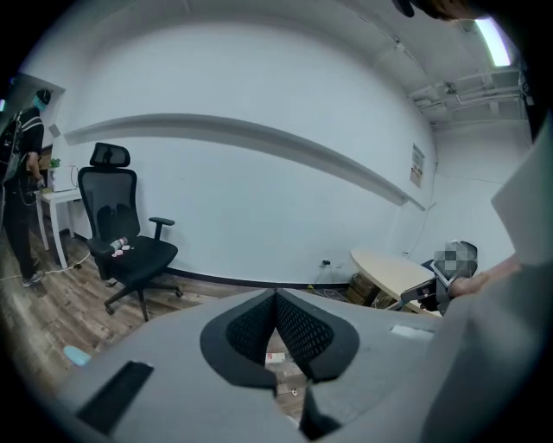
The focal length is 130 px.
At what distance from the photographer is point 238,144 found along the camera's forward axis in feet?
3.12

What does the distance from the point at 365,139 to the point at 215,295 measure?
2069 mm

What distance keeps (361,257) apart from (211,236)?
1.22 m

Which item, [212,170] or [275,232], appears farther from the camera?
[275,232]

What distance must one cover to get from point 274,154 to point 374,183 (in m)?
1.18

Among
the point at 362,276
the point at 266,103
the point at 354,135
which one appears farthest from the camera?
the point at 362,276

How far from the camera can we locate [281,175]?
1080 mm

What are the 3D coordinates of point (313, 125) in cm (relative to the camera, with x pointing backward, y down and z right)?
(-88.9, -78.8, 30.1)

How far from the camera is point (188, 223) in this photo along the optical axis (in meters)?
1.05

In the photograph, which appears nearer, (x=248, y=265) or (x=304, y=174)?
(x=304, y=174)

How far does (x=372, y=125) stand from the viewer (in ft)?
3.17

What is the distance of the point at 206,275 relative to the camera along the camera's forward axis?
1204 mm

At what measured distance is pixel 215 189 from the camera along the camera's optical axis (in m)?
1.02

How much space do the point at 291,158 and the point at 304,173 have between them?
6.79 inches

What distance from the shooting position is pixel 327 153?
3.451ft

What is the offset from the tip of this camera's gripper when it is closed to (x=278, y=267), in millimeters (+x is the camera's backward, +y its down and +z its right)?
(-1224, 420, 22)

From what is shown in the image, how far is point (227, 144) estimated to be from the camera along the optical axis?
937 mm

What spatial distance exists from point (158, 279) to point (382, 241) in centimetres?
274.9

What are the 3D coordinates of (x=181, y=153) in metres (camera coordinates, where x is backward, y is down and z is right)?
(-0.881, -0.580, -0.785)

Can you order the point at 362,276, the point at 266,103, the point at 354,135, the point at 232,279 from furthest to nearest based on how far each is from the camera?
the point at 362,276, the point at 232,279, the point at 354,135, the point at 266,103

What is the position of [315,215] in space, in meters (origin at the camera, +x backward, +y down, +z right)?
(-1.237, -0.076, 0.389)

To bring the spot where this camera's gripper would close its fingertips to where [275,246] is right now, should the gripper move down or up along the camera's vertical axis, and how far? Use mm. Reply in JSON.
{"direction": "down", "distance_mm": 173}

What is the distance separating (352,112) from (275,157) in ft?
2.85

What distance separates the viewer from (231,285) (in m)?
1.28

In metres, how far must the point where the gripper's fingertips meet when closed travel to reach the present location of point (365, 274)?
0.70

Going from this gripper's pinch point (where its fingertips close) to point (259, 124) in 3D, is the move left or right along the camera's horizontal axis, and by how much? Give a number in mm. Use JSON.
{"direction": "left", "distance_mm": 126}

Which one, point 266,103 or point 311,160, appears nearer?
point 266,103
